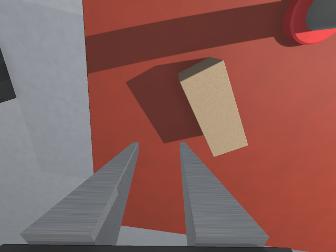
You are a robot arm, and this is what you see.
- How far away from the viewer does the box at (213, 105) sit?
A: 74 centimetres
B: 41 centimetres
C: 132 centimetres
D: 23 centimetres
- D: 23 centimetres
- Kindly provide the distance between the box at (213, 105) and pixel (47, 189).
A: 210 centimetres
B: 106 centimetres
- A: 210 centimetres
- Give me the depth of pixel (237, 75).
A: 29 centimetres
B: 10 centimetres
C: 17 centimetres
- A: 29 centimetres
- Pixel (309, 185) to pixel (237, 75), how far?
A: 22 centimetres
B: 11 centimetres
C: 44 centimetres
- C: 44 centimetres
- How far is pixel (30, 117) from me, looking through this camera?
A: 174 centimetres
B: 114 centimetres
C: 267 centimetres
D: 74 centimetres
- B: 114 centimetres
